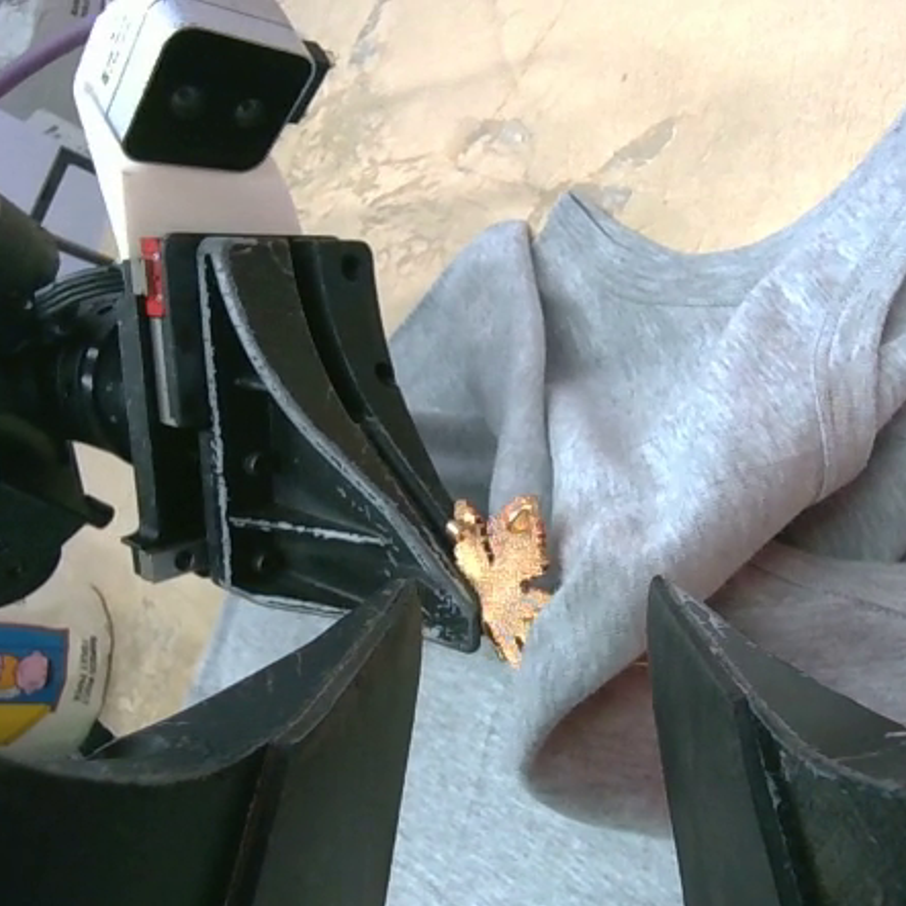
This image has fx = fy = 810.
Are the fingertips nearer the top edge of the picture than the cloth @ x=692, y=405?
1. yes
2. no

2

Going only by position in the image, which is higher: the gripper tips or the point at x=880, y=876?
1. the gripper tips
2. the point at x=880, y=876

1

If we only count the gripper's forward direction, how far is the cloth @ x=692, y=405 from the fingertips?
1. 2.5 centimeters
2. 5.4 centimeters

2

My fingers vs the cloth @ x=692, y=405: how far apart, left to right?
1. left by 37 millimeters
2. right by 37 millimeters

2

